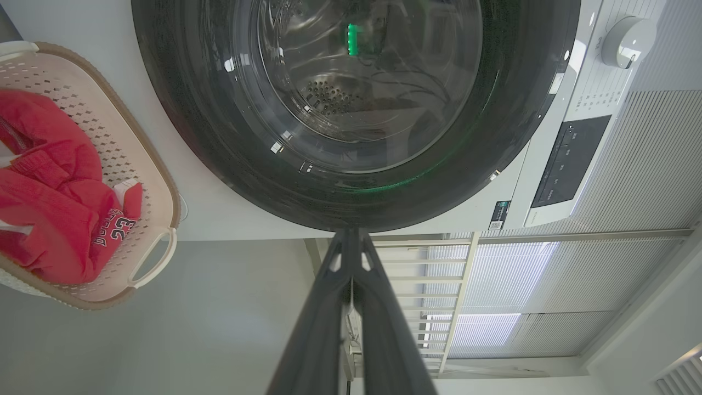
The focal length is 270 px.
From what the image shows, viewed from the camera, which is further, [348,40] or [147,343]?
[147,343]

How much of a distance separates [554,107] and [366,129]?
248 millimetres

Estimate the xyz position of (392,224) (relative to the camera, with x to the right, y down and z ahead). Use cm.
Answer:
(6.4, 5.5, 40.6)

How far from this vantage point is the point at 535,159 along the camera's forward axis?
39.1 centimetres

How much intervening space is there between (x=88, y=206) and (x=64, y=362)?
24.4 cm

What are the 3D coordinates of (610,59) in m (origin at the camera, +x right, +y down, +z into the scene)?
(0.313, -0.155, 0.311)

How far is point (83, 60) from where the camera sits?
300 millimetres

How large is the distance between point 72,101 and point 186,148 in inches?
5.59

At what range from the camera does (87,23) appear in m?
0.305

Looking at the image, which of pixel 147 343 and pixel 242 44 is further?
pixel 147 343

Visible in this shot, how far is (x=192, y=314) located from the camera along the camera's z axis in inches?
25.39

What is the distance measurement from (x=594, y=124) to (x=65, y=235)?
0.686 meters

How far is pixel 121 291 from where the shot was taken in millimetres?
330

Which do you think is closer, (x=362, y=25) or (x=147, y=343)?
(x=362, y=25)

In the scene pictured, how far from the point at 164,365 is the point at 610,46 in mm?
917

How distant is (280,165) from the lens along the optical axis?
373 millimetres

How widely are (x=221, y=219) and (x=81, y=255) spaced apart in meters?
0.192

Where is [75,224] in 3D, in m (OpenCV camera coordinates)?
(-0.320, 0.042, 0.302)

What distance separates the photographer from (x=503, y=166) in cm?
34.9

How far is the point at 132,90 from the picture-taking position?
0.349 metres

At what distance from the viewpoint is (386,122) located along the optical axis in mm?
377
